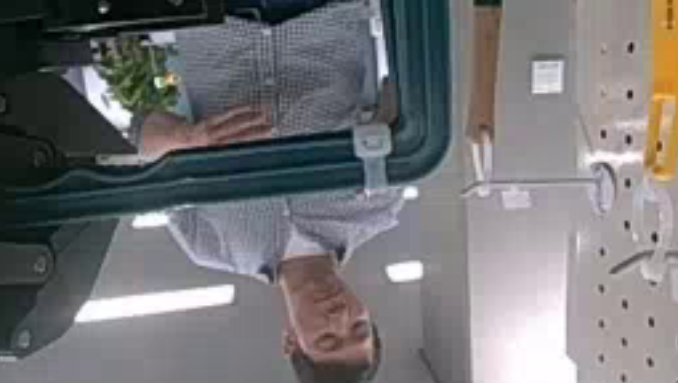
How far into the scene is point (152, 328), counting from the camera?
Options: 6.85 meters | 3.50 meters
3.50 meters
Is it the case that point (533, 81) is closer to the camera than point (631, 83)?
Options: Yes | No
No
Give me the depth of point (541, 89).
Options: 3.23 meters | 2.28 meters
2.28 meters
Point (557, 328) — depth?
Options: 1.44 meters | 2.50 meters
2.50 meters
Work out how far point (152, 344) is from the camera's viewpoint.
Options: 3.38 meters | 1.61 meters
3.38 meters
